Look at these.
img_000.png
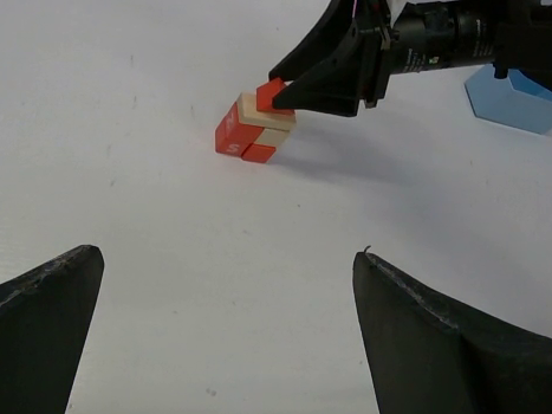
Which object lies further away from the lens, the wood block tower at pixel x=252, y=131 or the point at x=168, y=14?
The point at x=168, y=14.
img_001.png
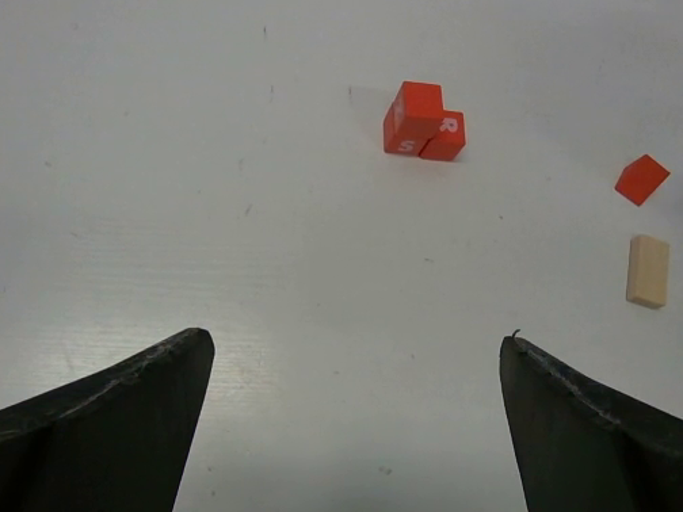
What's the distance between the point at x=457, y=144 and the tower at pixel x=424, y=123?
0.041 m.
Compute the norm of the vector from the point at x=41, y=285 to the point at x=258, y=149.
0.177 m.
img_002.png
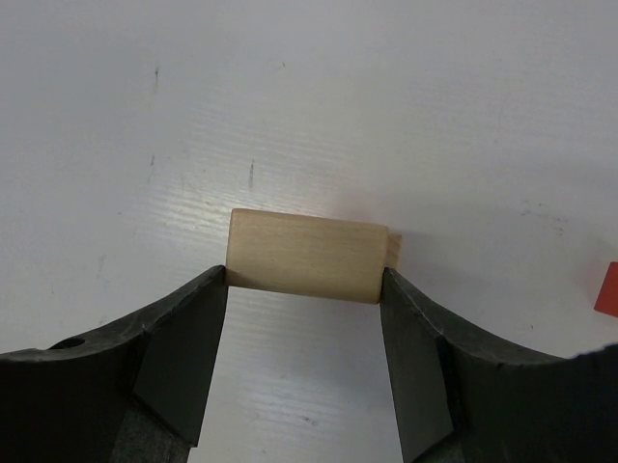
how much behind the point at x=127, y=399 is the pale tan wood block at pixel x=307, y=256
0.068 m.
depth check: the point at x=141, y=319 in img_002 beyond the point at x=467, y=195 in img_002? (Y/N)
N.
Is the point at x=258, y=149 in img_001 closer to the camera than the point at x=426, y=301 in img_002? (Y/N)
N.
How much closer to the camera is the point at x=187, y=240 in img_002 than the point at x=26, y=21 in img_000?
0.231 m.
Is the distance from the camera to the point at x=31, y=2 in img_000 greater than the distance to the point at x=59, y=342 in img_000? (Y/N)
Y.
